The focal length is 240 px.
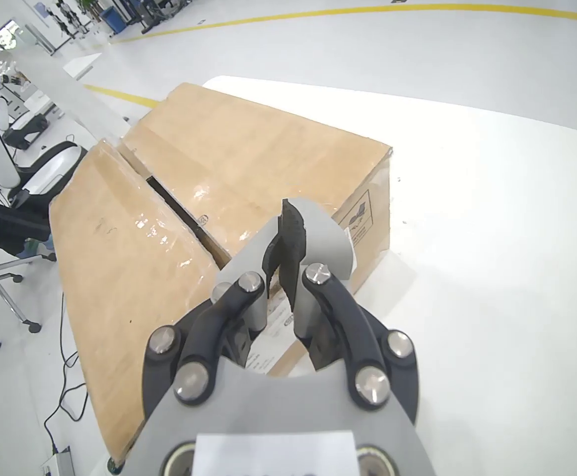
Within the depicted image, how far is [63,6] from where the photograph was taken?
392.1 centimetres

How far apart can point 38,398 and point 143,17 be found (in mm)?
5780

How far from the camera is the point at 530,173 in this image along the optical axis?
0.819 ft

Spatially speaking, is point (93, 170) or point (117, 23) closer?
point (93, 170)

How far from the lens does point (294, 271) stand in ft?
0.349

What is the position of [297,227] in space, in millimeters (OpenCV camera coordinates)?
(3, -5, 106)

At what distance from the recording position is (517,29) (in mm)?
1093

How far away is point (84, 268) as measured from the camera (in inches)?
7.80

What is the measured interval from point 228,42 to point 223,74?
664 millimetres

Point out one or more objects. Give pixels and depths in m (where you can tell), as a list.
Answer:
- clear tape [69, 91]
- box [127, 225]: 0.201 m

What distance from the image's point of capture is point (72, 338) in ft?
4.025

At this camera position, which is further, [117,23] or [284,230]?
[117,23]

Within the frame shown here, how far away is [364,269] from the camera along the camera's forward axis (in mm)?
242

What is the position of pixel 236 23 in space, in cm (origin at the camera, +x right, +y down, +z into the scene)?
(-60.8, -245.5, 246.5)

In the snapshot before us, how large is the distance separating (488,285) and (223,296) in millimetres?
262

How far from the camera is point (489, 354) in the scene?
20.6cm

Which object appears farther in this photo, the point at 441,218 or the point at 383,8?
the point at 383,8

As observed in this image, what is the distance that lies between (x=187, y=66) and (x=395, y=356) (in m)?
3.178
